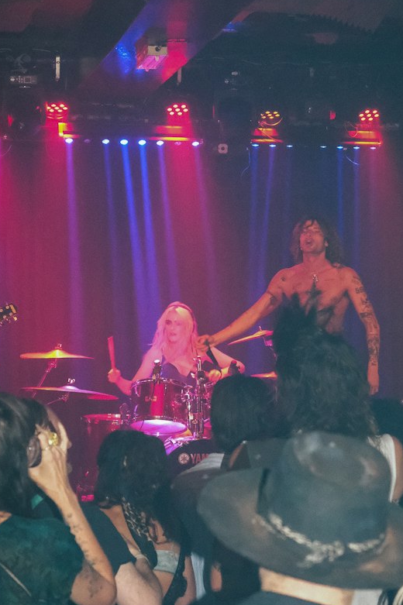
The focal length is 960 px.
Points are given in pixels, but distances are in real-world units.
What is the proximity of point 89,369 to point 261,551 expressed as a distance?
9609 millimetres

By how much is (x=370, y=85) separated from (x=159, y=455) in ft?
25.0

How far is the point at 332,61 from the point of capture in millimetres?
10019

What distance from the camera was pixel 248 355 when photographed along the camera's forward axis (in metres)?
11.5

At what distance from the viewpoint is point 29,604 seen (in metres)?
2.23

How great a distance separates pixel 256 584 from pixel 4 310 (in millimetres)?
5396

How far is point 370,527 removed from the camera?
150cm

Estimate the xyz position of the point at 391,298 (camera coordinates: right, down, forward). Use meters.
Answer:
(2.26, -0.05, 11.38)

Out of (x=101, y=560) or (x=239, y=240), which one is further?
(x=239, y=240)

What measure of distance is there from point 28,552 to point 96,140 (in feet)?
28.6

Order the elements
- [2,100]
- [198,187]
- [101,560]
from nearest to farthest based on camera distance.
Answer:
[101,560], [2,100], [198,187]

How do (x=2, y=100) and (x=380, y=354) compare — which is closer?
(x=2, y=100)

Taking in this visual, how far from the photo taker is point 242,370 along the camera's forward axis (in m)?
9.95

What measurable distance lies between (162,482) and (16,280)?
25.8 ft

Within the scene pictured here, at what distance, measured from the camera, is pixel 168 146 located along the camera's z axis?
1110 centimetres

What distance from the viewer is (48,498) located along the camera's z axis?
2778mm

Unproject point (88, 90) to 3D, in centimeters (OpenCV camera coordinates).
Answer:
(-112, -212, 952)

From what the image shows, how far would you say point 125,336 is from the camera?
11142 mm

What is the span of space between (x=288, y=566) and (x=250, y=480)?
0.23m

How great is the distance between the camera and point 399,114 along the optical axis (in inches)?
409

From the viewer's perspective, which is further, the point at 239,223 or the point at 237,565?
the point at 239,223

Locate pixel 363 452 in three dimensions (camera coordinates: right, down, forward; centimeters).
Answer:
(26, 24, 154)

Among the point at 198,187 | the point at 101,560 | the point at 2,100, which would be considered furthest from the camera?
the point at 198,187
